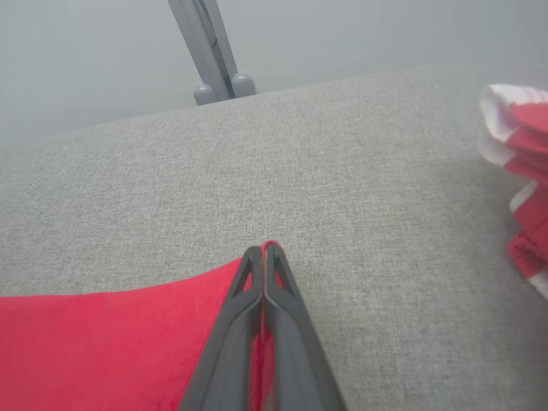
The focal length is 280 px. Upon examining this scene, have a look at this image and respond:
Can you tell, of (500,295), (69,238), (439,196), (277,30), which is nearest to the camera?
(500,295)

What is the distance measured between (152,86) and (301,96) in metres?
0.426

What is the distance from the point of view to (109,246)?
6.44 inches

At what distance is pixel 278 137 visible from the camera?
0.670 feet

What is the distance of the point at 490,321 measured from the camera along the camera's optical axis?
0.108 m

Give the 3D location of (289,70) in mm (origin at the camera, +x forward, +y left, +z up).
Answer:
(524, -25, 241)

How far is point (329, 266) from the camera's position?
0.435 ft

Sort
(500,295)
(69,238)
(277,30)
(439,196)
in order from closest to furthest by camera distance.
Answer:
(500,295)
(439,196)
(69,238)
(277,30)

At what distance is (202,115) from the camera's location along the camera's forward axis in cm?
24.5

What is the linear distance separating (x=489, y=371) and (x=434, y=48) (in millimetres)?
527

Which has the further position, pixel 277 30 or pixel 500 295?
pixel 277 30

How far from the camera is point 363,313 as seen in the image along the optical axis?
0.117m

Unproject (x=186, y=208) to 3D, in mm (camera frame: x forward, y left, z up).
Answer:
(173, 55, -2)

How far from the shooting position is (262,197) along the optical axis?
168mm

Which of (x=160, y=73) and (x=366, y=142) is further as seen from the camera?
(x=160, y=73)

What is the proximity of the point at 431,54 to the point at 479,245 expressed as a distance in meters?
0.479

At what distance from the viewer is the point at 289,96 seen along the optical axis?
0.786ft

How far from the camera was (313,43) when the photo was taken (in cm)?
48.6

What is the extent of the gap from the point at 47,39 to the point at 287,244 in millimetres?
606

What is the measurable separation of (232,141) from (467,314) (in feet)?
0.568

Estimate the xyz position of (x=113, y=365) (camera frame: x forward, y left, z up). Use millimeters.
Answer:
(111, 69, -68)

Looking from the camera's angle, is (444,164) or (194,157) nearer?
(444,164)

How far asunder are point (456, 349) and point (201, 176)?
165mm
